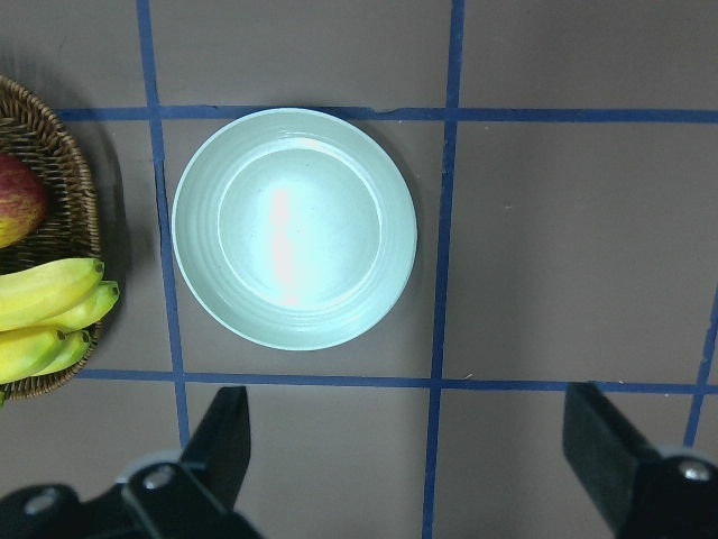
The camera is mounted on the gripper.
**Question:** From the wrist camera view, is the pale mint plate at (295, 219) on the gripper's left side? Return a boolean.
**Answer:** true

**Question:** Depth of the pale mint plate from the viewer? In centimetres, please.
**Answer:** 43.5

